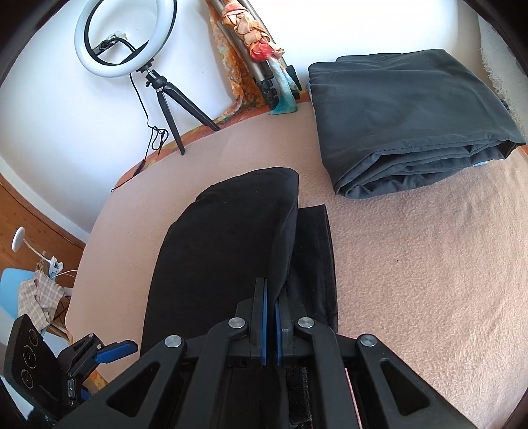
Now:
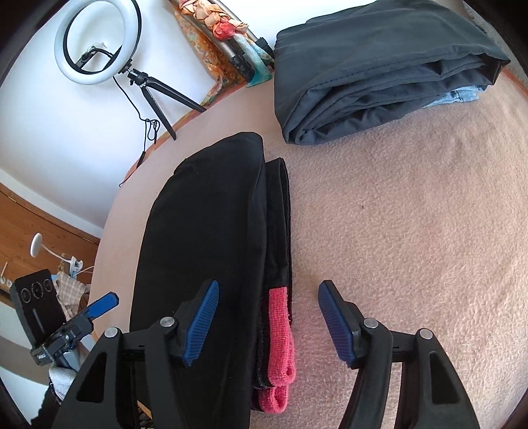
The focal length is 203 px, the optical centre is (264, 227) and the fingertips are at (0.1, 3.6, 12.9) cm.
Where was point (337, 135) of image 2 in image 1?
[380, 193]
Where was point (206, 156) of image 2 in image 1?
[235, 186]
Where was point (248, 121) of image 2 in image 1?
[275, 154]
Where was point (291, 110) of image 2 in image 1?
[351, 167]
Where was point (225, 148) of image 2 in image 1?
[257, 181]
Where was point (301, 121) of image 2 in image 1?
[355, 178]
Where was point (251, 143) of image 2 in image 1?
[286, 180]
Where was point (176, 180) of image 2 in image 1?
[198, 207]
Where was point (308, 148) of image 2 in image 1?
[346, 198]
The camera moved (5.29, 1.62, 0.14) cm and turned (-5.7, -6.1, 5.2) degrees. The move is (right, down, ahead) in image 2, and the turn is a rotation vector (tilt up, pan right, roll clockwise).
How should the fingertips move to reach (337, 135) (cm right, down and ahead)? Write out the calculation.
Match in image 1: (380, 193)
Lens distortion: too large to triangulate
Depth ~ 13.1 cm
Right of the camera ~ 5.4 cm
Down from the camera ~ -6.8 cm
From the fingertips = (right, down, depth) - fingertips = (5.4, -6.8, 13.1) - (0.1, 3.6, 12.9) = (5.3, -10.4, 0.2) cm
Between the fingers? no
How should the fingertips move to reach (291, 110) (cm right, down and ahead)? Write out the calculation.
Match in image 1: (351, 167)
Lens distortion: large, but it has little effect on this depth
Corrected for the turn = (351, 167) rotated by (5.7, 6.1, -5.2) degrees = (374, 131)
Shift in x = 374 - 291 = 83 px
Pixels from centre = 374 - 264 = 110 px
Depth = (focal length * move right - pixels from centre * move ahead) / shift = (203 * 5.29 - 110 * 0.14) / 83 = (1073.87 - 15.4) / 83 = 1058.47 / 83 = 12.8 cm
Right of the camera ~ 2.0 cm
Down from the camera ~ -8.5 cm
From the fingertips = (right, down, depth) - fingertips = (2.0, -8.5, 12.8) - (0.1, 3.6, 12.9) = (1.9, -12.1, -0.1) cm
Between the fingers? no
